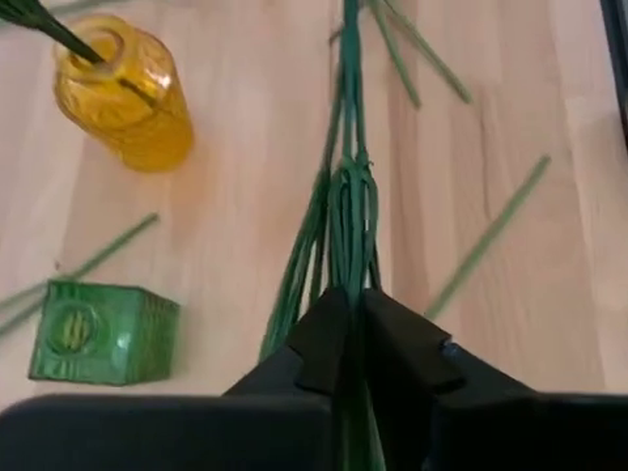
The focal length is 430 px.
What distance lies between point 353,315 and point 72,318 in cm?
17.2

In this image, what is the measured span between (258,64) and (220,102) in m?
0.046

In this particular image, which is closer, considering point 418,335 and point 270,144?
point 418,335

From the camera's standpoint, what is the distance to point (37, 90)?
33.6 centimetres

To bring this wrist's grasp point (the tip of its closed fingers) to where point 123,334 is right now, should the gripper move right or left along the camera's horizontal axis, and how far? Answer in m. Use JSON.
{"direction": "left", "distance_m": 0.108}

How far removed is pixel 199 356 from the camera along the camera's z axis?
28.1 centimetres

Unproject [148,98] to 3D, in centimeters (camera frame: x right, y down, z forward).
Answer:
(-9.6, -7.9, 24.5)

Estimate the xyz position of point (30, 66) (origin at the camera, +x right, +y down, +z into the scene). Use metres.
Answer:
(-0.232, -0.138, 0.343)

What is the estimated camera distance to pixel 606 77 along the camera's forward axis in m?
0.345

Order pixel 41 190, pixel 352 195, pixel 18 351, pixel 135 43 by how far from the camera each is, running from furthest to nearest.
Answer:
1. pixel 41 190
2. pixel 18 351
3. pixel 135 43
4. pixel 352 195

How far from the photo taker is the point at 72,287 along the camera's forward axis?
0.220 meters

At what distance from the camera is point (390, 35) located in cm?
35.3

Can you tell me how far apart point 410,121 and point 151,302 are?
0.230 meters

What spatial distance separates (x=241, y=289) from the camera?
294 millimetres

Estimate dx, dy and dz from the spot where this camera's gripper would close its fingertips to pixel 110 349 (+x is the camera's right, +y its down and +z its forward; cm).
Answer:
(-11.2, 3.8, 10.2)

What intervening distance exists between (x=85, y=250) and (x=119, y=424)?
0.997 ft

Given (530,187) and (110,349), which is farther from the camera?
(530,187)

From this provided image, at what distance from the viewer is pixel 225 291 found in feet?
0.962

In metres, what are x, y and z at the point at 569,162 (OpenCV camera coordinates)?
(0.195, -0.055, 0.323)

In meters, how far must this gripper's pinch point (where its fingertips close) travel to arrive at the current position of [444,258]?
0.208

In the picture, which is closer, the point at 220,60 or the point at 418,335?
the point at 418,335

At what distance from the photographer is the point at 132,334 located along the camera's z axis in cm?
21.9

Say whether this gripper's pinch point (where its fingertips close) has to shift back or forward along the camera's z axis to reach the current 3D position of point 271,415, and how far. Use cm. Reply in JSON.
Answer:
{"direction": "back", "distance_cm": 7.5}

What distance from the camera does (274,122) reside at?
331 mm

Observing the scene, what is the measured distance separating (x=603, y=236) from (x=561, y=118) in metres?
0.098

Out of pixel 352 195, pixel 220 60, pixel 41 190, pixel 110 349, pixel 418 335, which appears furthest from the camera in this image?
pixel 220 60

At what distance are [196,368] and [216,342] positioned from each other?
21 millimetres
